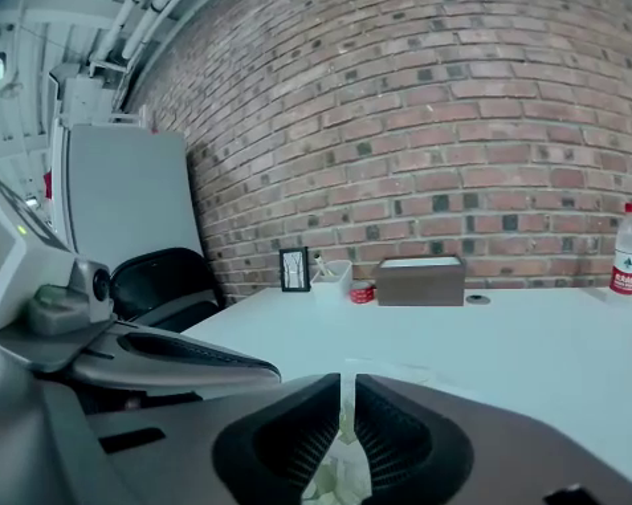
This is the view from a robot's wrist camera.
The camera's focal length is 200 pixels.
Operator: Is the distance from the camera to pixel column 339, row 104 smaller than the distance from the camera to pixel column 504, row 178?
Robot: no
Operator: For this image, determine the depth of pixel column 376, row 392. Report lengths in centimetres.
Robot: approximately 6.9 cm
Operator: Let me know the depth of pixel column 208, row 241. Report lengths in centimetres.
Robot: approximately 95.2 cm
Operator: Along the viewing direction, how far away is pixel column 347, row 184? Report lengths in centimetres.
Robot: approximately 55.8 cm
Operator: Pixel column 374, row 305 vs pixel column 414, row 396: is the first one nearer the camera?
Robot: no
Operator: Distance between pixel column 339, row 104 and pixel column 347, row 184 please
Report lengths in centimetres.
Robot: approximately 24.2 cm
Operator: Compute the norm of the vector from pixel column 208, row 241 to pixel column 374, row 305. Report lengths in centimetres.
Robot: approximately 85.0 cm
